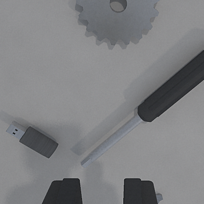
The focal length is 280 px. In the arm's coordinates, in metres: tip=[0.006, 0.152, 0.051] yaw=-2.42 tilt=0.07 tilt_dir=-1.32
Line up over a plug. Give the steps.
Plug: pixel (33, 139)
Spot straight below the gripper: (112, 86)
Offset right in the image ≈ -0.060 m
Offset up in the image ≈ -0.036 m
Image right, in the arm's axes = (cos(yaw), sin(yaw)) = (cos(-2.42), sin(-2.42)) = (-0.751, -0.661)
Image up, in the arm's axes = (-sin(yaw), cos(yaw)) = (0.661, -0.751)
Move = offset right × image right + offset up × image up = -0.060 × (-0.751, -0.661) + (-0.036) × (0.661, -0.751) = (0.021, 0.067) m
New position = tip + move = (0.006, 0.152) + (0.021, 0.067) = (0.027, 0.219) m
Distance to move = √(0.021² + 0.067²) = 0.070 m
Lined up before the move (within 0.02 m)? 0.070 ≥ 0.02, so no
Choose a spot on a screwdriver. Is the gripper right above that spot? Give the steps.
Screwdriver: pixel (167, 95)
Spot straight below the gripper: (112, 86)
Offset right in the image ≈ 0.038 m
Offset up in the image ≈ 0.000 m
Image right, in the arm's axes = (cos(yaw), sin(yaw)) = (cos(-2.42), sin(-2.42)) = (-0.751, -0.661)
Image up, in the arm's axes = (-sin(yaw), cos(yaw)) = (0.661, -0.751)
Move = offset right × image right + offset up × image up = 0.038 × (-0.751, -0.661) + 0.000 × (0.661, -0.751) = (-0.029, -0.025) m
New position = tip + move = (0.006, 0.152) + (-0.029, -0.025) = (-0.023, 0.127) m
Distance to move = √((-0.029)² + (-0.025)²) = 0.038 m
Lined up (within 0.02 m)? 0.038 ≥ 0.02, so no
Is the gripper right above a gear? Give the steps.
Gear: pixel (118, 20)
Spot straight below the gripper: (112, 86)
Offset right in the image ≈ 0.006 m
Offset up in the image ≈ 0.048 m
Image right, in the arm's axes = (cos(yaw), sin(yaw)) = (cos(-2.42), sin(-2.42)) = (-0.751, -0.661)
Image up, in the arm's axes = (-sin(yaw), cos(yaw)) = (0.661, -0.751)
Move = offset right × image right + offset up × image up = 0.006 × (-0.751, -0.661) + 0.048 × (0.661, -0.751) = (0.027, -0.040) m
New position = tip + move = (0.006, 0.152) + (0.027, -0.040) = (0.033, 0.112) m
Distance to move = √(0.027² + (-0.040)²) = 0.048 m
Lined up (within 0.02 m)? 0.048 ≥ 0.02, so no
